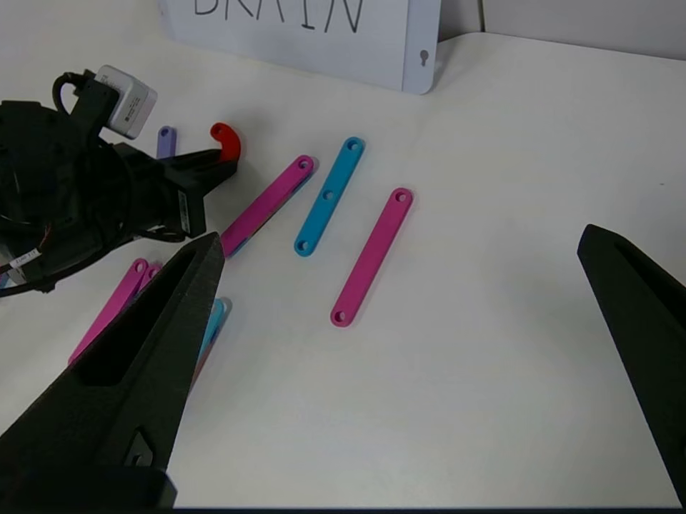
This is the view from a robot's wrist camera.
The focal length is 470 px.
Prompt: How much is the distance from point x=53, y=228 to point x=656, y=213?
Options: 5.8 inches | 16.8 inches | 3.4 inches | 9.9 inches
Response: 16.8 inches

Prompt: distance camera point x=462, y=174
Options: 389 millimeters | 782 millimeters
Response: 389 millimeters

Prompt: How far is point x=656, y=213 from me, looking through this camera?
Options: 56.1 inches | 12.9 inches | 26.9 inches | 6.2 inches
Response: 12.9 inches

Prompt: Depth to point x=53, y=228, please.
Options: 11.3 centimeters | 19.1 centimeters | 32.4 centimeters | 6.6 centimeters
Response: 32.4 centimeters

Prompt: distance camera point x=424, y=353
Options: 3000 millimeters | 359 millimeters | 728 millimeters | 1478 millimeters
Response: 359 millimeters

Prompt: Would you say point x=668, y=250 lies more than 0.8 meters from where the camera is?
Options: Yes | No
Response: No

